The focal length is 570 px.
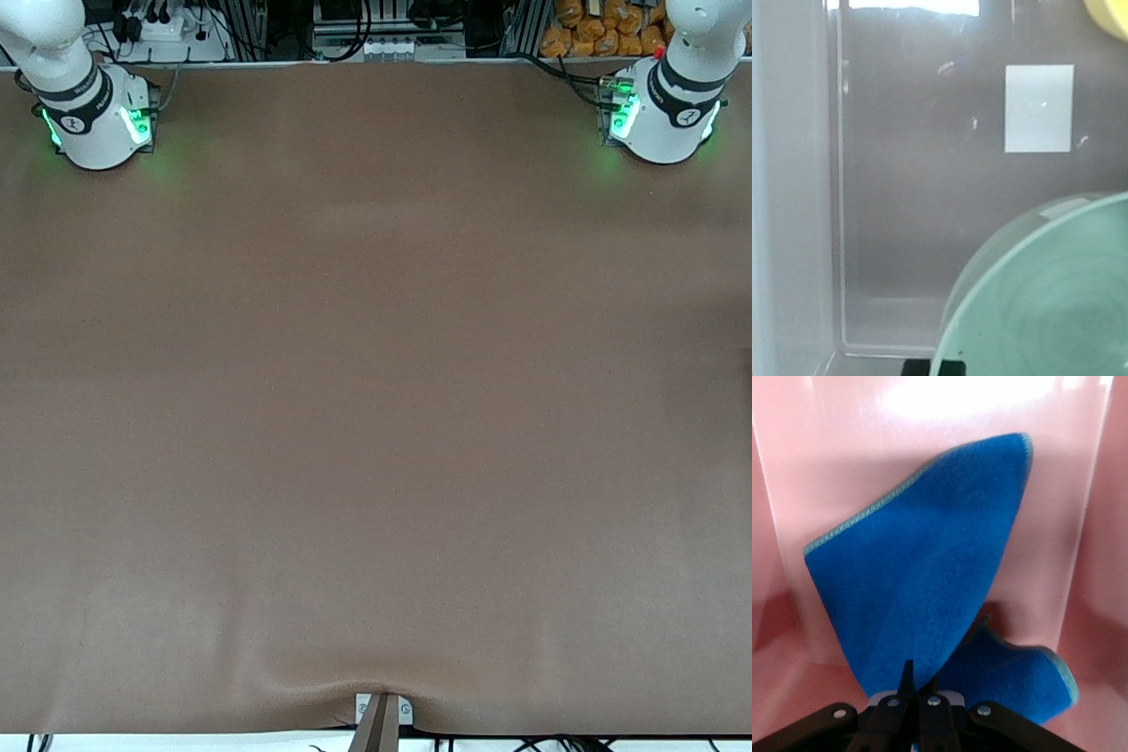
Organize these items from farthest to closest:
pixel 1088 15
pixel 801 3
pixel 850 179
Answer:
1. pixel 850 179
2. pixel 1088 15
3. pixel 801 3

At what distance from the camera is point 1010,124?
30.5 centimetres

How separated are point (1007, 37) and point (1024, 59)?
0.014 metres

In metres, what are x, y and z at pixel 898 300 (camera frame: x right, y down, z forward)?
(-0.023, 0.065, 0.330)

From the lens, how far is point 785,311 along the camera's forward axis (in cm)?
25.6

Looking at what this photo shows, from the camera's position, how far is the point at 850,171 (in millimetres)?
314

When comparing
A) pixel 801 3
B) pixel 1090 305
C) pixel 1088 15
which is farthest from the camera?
pixel 1088 15

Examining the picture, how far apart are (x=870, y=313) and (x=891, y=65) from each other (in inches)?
5.56

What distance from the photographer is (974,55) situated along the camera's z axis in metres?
0.298

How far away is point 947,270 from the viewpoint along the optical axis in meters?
0.325

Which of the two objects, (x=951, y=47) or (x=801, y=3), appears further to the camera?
(x=951, y=47)

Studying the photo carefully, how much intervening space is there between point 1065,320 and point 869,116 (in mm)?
154

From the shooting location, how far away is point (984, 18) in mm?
293

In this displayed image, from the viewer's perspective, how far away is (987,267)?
6.08 inches

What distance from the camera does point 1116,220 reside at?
20.2 centimetres

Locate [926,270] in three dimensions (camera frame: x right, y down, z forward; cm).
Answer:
(-0.7, 4.7, 32.5)

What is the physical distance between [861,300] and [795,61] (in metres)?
0.141

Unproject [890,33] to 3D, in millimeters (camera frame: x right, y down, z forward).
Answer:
(-25, -79, 297)

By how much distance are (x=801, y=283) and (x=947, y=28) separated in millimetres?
148

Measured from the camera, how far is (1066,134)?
30.5 centimetres

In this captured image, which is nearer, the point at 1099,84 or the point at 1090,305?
the point at 1090,305

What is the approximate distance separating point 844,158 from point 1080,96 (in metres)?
0.131
